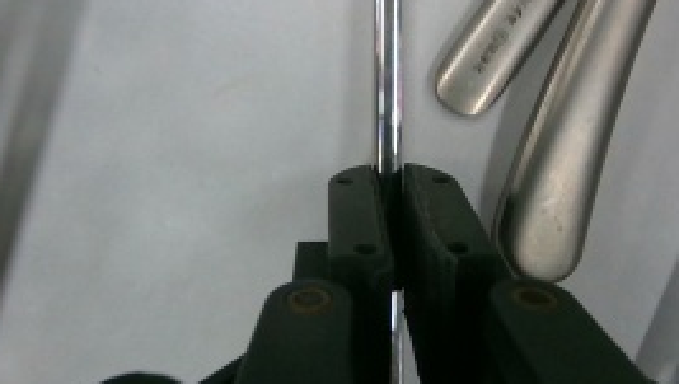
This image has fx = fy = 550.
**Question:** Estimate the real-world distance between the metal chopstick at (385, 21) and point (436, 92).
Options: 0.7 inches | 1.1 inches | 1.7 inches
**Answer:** 0.7 inches

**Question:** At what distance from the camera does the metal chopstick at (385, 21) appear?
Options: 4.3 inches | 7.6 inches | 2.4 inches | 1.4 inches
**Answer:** 4.3 inches

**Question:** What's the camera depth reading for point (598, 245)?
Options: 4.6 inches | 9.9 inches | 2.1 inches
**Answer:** 4.6 inches

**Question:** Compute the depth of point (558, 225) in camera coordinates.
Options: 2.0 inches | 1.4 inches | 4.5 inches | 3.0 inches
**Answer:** 4.5 inches

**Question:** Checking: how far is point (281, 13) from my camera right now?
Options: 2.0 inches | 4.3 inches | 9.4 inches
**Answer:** 4.3 inches

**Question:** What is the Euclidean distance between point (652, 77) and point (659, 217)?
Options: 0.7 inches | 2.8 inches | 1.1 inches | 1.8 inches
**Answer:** 1.1 inches

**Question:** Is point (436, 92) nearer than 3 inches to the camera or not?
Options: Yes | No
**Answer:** No

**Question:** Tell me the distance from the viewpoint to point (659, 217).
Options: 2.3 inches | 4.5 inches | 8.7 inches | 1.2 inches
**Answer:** 4.5 inches

